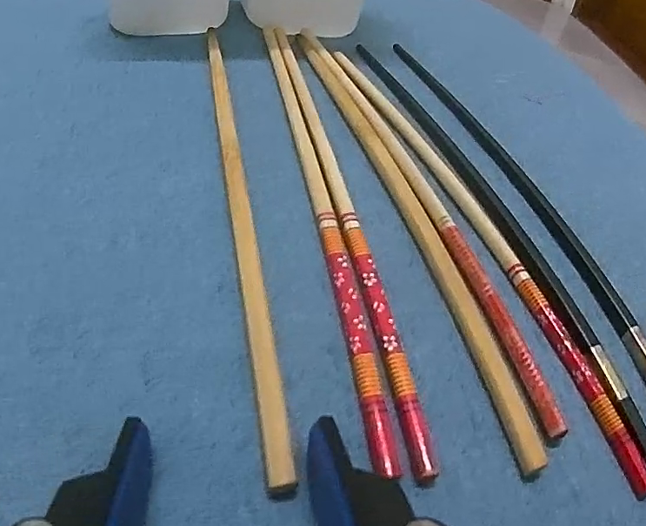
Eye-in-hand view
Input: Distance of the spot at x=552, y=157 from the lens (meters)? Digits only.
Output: 0.251
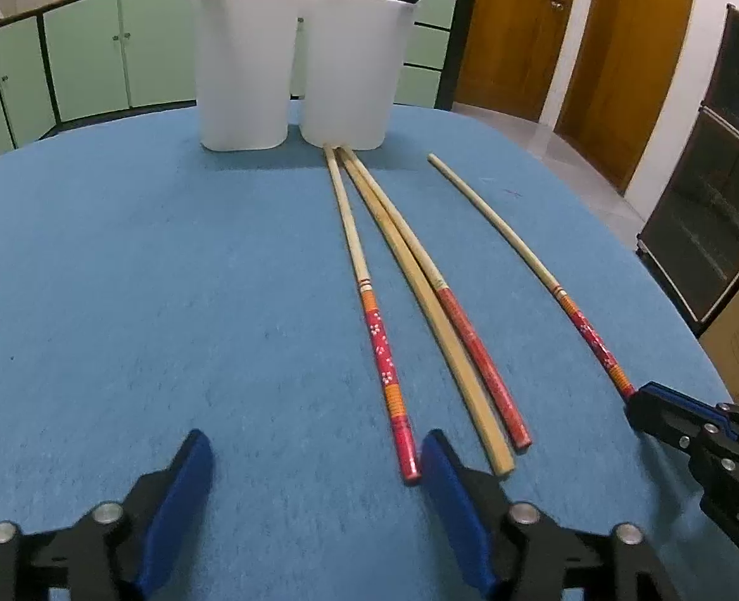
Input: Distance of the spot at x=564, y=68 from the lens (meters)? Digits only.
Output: 2.145
